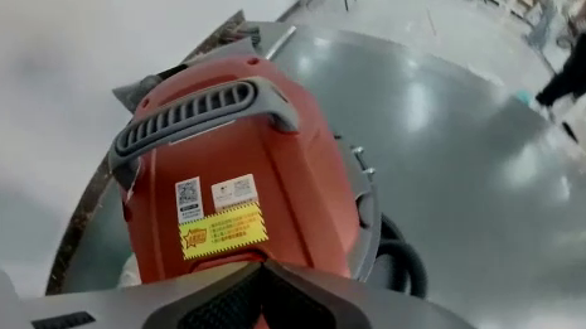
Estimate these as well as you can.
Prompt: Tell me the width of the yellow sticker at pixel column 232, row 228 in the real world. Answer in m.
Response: 0.024m

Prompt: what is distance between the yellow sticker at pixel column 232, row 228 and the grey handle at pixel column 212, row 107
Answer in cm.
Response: 7.9cm

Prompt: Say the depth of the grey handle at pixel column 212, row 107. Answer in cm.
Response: 11.1cm

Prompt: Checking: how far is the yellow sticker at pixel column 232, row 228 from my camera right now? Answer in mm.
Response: 121mm

